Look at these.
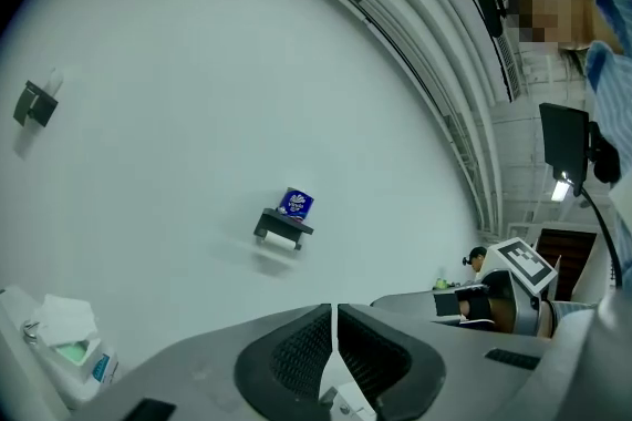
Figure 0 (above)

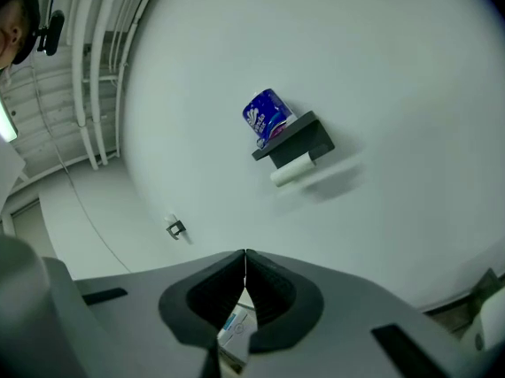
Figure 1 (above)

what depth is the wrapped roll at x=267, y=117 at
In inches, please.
Approximately 10.6 inches.
